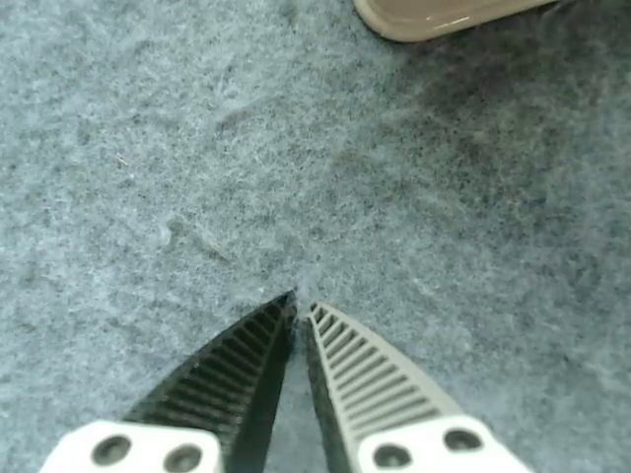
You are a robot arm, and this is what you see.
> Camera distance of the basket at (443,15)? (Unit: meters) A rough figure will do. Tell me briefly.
The camera is separated from the basket at (443,15) by 0.13m.
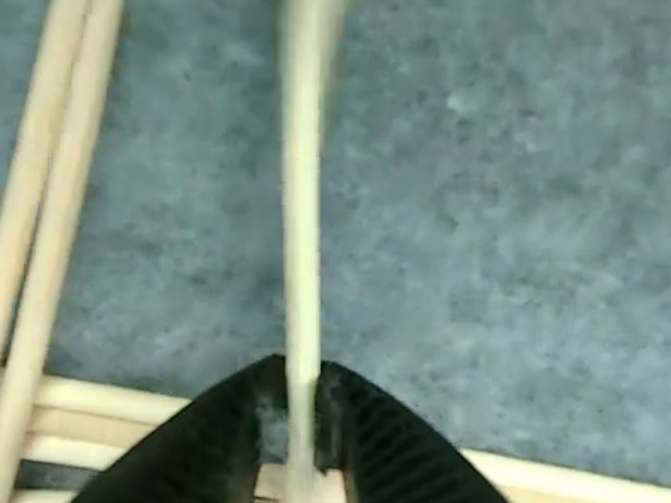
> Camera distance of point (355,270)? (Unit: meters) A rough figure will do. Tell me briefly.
The camera is separated from point (355,270) by 0.12m.
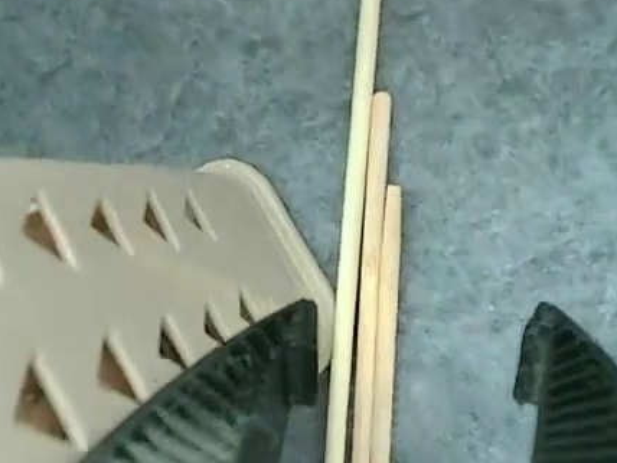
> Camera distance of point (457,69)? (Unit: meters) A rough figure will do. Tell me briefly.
The camera is separated from point (457,69) by 0.18m.
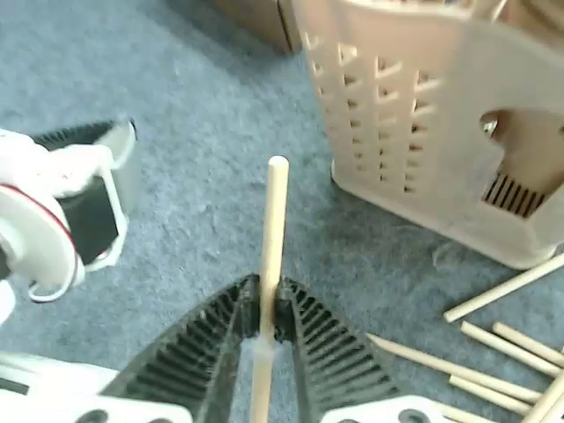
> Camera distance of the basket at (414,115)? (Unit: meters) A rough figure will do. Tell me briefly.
The camera is separated from the basket at (414,115) by 0.16m.
